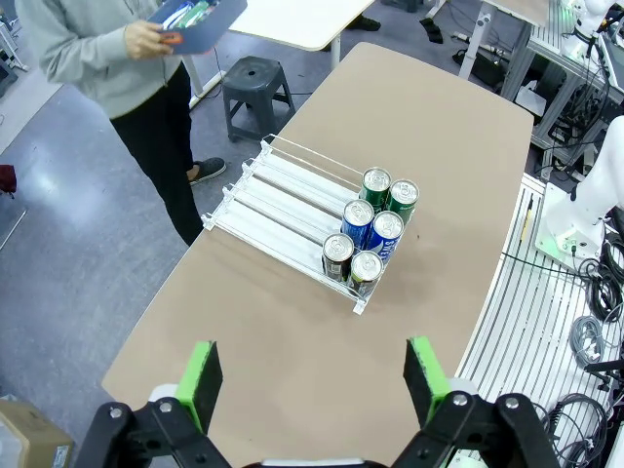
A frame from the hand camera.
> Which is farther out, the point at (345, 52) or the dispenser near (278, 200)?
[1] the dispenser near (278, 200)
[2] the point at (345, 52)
[2]
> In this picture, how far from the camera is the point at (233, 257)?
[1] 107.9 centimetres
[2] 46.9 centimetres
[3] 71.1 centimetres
[3]
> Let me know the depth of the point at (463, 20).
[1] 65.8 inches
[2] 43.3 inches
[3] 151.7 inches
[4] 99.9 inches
[4]
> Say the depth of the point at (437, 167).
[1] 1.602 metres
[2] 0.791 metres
[2]
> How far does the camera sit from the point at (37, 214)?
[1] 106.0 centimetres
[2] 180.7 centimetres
[2]
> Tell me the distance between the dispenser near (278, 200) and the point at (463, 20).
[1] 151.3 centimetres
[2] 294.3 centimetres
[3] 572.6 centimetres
[2]
